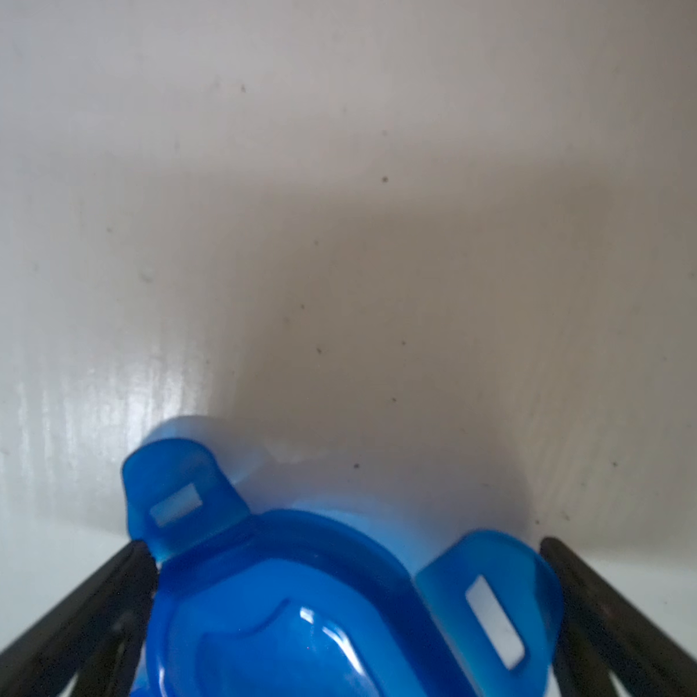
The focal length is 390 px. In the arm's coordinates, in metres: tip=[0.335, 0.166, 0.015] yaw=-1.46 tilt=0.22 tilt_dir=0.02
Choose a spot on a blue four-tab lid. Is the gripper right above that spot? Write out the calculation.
Blue four-tab lid: pixel (291, 608)
Going straight down, the gripper lands at: (340, 563)
Offset right in the picture ≈ -0.011 m
Offset up in the picture ≈ -0.004 m
Picture right, in the arm's axes = (cos(yaw), sin(yaw)) = (cos(-1.46), sin(-1.46)) = (0.111, -0.994)
Picture up, in the arm's axes = (-sin(yaw), cos(yaw)) = (0.994, 0.111)
Move = offset right * picture right + offset up * picture up = -0.011 * (0.111, -0.994) + (-0.004) * (0.994, 0.111) = (-0.005, 0.010) m
Target = tip + move = (0.335, 0.166) + (-0.005, 0.010) = (0.330, 0.176) m
Length of the move = sqrt((-0.005)^2 + 0.010^2) = 0.011 m
Lined up (within 0.02 m)? 0.011 < 0.02, so yes
